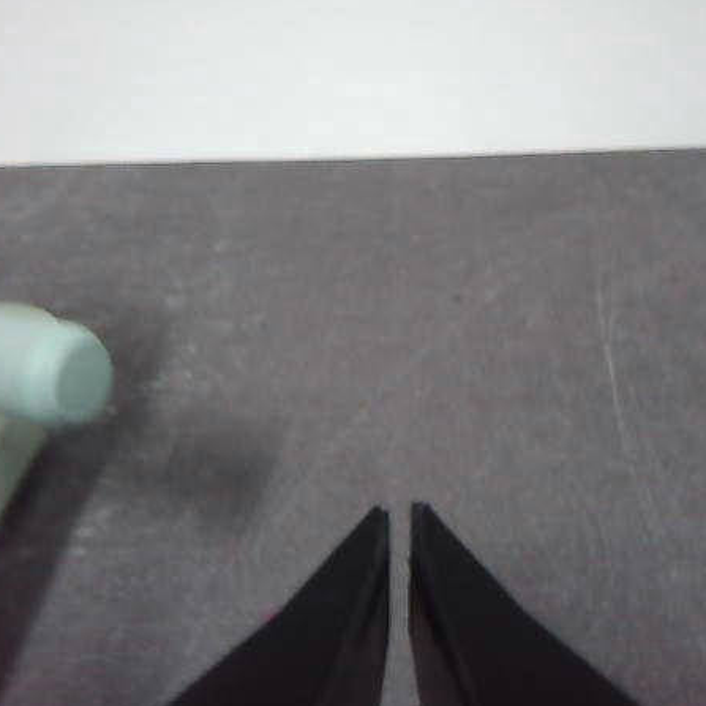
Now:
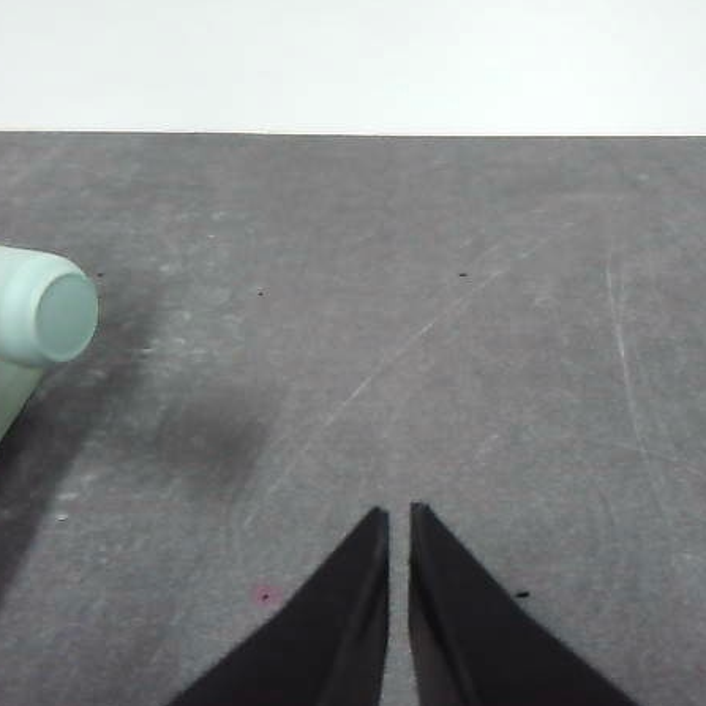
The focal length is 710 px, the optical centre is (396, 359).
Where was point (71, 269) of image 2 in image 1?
[88, 338]
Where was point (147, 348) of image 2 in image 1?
[155, 383]
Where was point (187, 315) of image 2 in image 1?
[192, 348]
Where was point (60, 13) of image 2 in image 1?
[61, 51]
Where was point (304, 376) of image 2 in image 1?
[305, 406]
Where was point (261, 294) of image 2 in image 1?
[263, 325]
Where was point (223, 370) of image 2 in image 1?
[228, 402]
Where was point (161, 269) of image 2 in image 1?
[167, 302]
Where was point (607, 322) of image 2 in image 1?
[597, 342]
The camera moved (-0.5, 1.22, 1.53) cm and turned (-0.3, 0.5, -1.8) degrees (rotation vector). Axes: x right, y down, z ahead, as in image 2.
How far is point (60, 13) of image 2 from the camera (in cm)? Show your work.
Same point in image 1: (61, 51)
Lens distortion: small
Without the rotation = (61, 51) rotated by (0.3, -0.5, 1.8) degrees = (63, 35)
Parallax in y = 35 − 13 = 22 px
Pixels from centre = 35 − 359 = -324 px
Depth = (focal length × move down − pixels from centre × move ahead) ÷ parallax = (710 × 1.22 − (-324) × 1.53) ÷ 22 = (866.2 − (-495.72)) ÷ 22 = 1361.92 ÷ 22 = 61.9 cm
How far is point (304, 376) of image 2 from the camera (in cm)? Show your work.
Same point in image 1: (305, 406)
Lens distortion: small
Without the rotation = (305, 406) rotated by (0.3, -0.5, 1.8) degrees = (297, 399)
Parallax in y = 399 − 376 = 23 px
Pixels from centre = 399 − 359 = 40 px
Depth = (focal length × move down − pixels from centre × move ahead) ÷ parallax = (710 × 1.22 − 40 × 1.53) ÷ 23 = (866.2 − 61.2) ÷ 23 = 805 ÷ 23 = 35.0 cm
